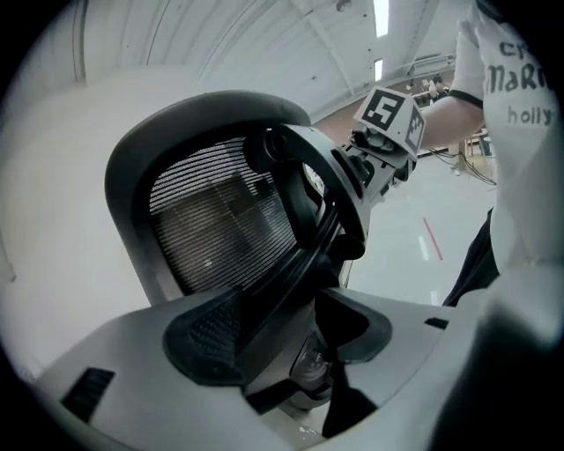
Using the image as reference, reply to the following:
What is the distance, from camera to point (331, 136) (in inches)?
178.74

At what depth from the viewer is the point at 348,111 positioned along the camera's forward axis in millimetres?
3657

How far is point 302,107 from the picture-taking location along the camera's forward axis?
3419mm
